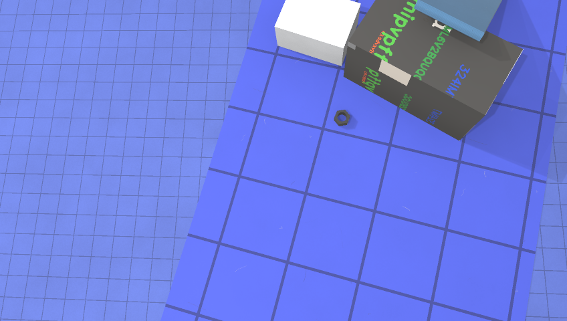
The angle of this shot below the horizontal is 75 degrees.
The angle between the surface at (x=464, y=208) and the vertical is 90 degrees.
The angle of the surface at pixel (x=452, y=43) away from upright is 90 degrees.
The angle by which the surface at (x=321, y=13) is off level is 0 degrees.
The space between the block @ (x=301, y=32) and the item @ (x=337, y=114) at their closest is 3.5 centimetres.
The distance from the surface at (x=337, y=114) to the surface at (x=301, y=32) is 6.0 centimetres.
